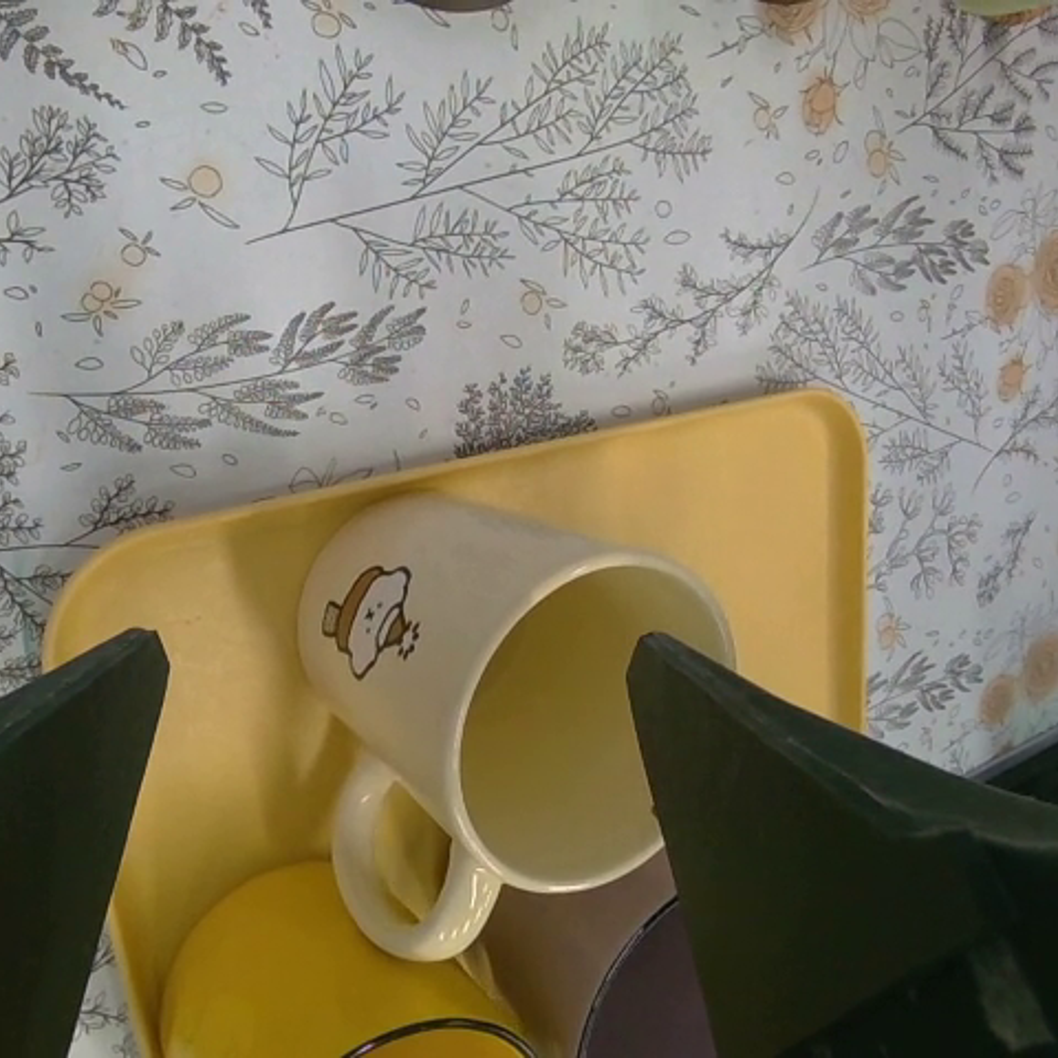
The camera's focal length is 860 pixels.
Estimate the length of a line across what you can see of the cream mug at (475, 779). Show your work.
Physical size ≈ 10.7 cm
Edge pixels: (427, 959), (545, 525)
Size in pixels = √((545 - 427)² + (959 - 525)²) = 450 px
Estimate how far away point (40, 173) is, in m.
0.209
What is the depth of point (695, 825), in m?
0.118
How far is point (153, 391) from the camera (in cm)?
23.0
